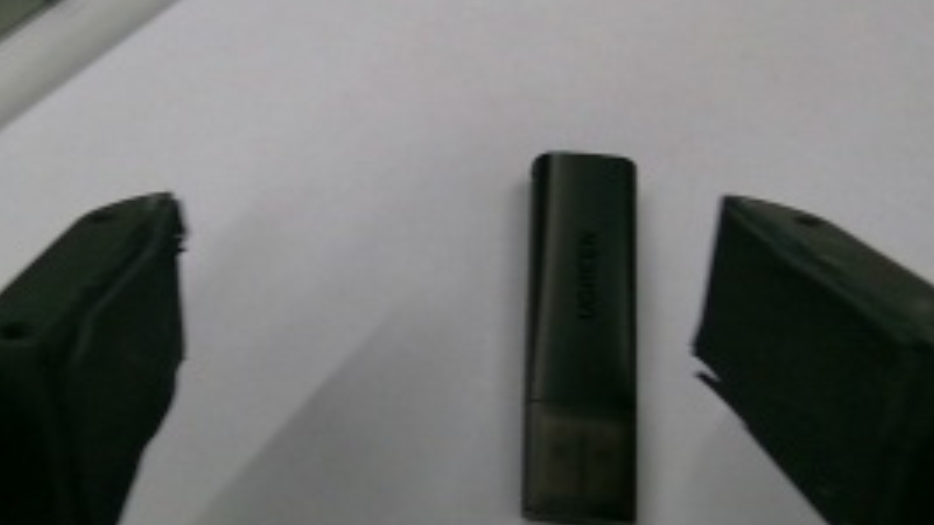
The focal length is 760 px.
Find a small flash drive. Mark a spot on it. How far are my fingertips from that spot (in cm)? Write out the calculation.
Where the fingertips would meet: at (459, 255), depth ≈ 11.2 cm
Small flash drive: at (578, 491), depth ≈ 10.9 cm
Forward = object depth − fingertip depth = 10.9 − 11.2 = -0.3 cm
Right of the fingertips ≈ 1.7 cm
Down from the fingertips ≈ 3.4 cm
Distance = √(forward² + right² + down²) = √((-0.3)² + 1.7² + 3.4²) = 3.8 cm
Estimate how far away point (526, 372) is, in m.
0.119
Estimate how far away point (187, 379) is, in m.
0.126
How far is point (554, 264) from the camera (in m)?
0.125
